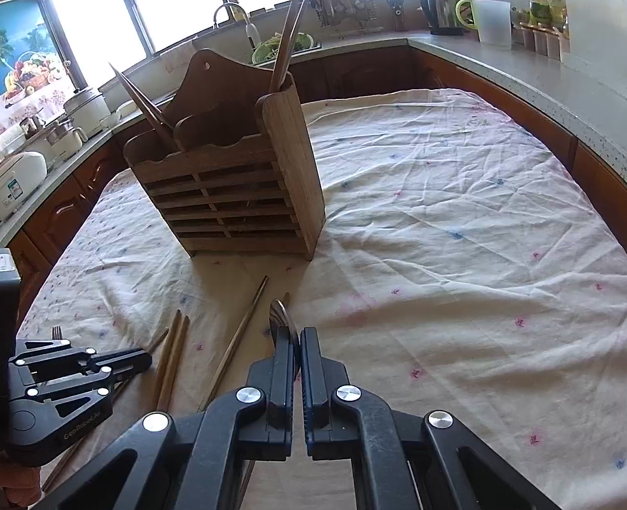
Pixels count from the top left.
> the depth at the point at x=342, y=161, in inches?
14 inches.
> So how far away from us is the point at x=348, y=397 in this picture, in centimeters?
8 centimeters.
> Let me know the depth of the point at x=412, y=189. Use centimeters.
29 centimeters.
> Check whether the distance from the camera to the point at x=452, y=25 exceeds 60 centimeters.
Yes.
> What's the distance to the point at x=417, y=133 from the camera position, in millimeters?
376 millimeters.
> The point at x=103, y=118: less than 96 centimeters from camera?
No.
